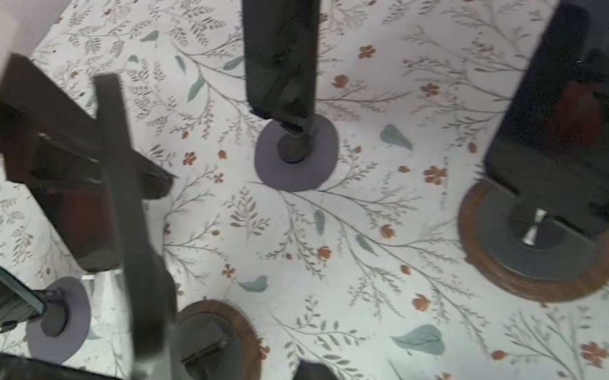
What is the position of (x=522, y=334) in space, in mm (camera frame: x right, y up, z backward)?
(136, -87, -382)

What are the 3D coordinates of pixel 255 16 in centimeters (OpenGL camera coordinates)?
(-4.0, 13.2, -36.4)

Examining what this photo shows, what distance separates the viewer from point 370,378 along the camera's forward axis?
38.6cm

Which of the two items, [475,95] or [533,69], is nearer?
[533,69]

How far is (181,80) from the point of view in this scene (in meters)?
0.545

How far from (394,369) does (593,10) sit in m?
0.248

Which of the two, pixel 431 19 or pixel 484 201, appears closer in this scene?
pixel 484 201

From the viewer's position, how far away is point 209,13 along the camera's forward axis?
579mm

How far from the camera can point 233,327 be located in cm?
40.9

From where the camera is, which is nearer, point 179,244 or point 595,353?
point 595,353

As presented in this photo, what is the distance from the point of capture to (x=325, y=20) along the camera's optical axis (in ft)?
1.737

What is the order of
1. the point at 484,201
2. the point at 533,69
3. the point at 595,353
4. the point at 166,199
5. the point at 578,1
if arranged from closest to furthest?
1. the point at 578,1
2. the point at 533,69
3. the point at 595,353
4. the point at 484,201
5. the point at 166,199

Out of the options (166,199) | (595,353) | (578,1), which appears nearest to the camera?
(578,1)

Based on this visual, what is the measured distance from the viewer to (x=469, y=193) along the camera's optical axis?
417 mm

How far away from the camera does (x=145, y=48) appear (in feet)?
1.917

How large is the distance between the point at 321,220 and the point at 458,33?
21.5 cm

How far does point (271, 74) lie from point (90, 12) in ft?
1.434

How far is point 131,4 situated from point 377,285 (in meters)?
0.502

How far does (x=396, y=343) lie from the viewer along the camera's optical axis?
1.285 ft

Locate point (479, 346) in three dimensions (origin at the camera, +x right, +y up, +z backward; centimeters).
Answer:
(11.1, -9.8, -38.4)

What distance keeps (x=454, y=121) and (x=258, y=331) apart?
0.240 m

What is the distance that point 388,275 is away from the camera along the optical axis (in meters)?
0.412

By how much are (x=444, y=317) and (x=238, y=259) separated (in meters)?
0.165
